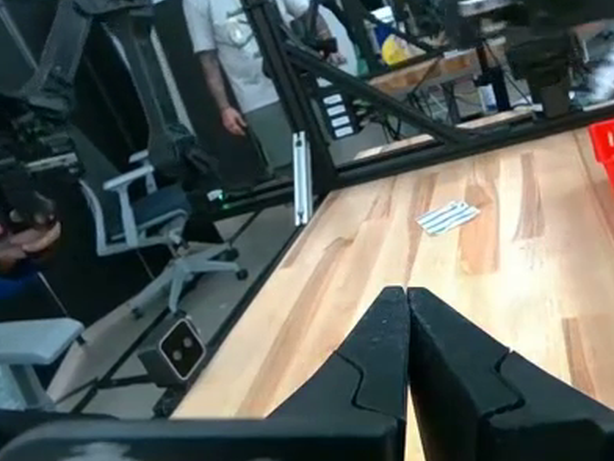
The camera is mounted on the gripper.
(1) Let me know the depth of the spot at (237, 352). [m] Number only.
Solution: 0.495
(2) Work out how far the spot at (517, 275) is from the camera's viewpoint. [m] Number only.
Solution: 0.418
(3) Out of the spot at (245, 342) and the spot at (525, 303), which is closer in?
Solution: spot at (525, 303)
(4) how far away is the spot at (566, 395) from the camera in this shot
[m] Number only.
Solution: 0.059
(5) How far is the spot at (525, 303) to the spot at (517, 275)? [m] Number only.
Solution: 0.042
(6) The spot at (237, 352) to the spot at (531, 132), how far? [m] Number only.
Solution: 0.498
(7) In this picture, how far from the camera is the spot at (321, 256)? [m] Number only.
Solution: 0.619
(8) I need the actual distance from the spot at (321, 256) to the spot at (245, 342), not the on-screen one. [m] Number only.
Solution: 0.158
